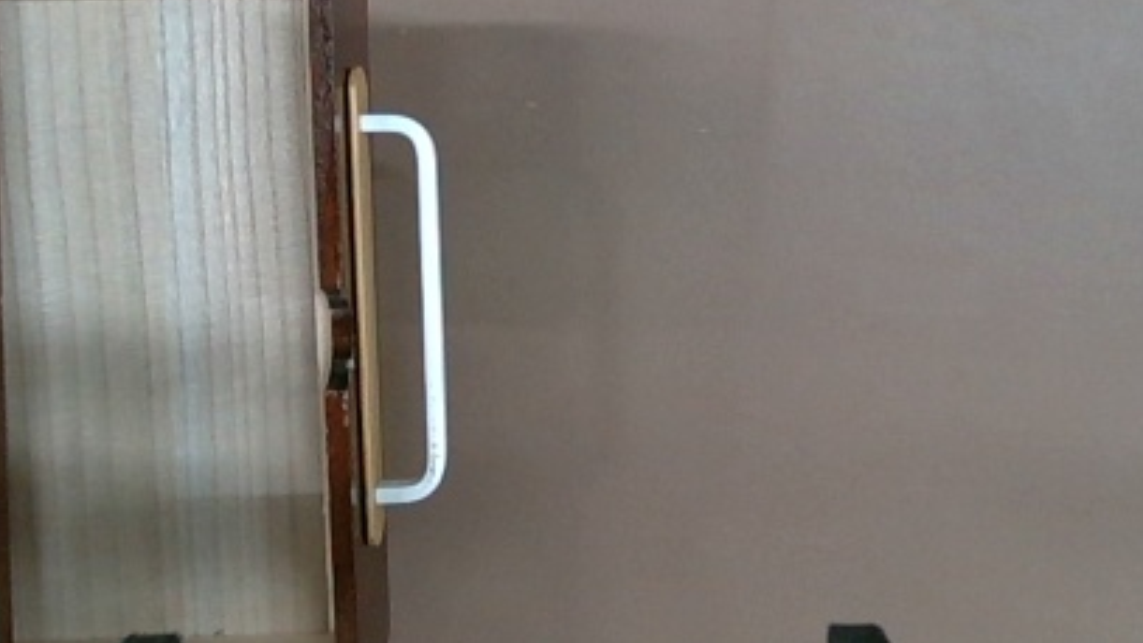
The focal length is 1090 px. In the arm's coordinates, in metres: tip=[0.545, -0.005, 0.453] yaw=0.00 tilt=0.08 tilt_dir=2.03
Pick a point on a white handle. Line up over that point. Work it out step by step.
White handle: pixel (391, 124)
Going straight down, the gripper lands at: (581, 261)
Error right in the image ~ -0.075 m
Error up in the image ~ 0.076 m
Image right, in the arm's axes = (cos(yaw), sin(yaw)) = (cos(0.00), sin(0.00)) = (1.000, 0.000)
Image up, in the arm's axes = (-sin(yaw), cos(yaw)) = (0.000, 1.000)
Move = error right * image right + error up * image up = -0.075 * (1.000, 0.000) + 0.076 * (0.000, 1.000) = (-0.075, 0.076) m
Goal = tip + move = (0.545, -0.005) + (-0.075, 0.076) = (0.470, 0.071) m
Distance to move = sqrt((-0.075)**2 + 0.076**2) = 0.107 m
Lined up before moving (within 0.02 m)? 0.107 >= 0.02, so no
